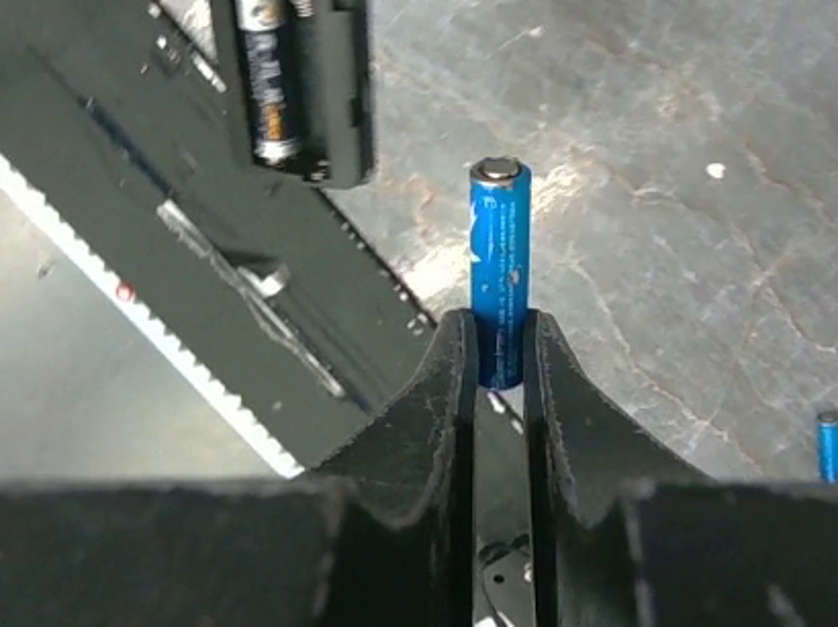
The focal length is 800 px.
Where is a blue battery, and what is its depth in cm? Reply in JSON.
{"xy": [499, 180], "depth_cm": 12.9}
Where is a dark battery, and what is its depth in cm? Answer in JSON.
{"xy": [266, 19], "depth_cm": 17.4}
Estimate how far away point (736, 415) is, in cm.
39.0
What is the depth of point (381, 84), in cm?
35.5
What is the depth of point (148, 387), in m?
0.423
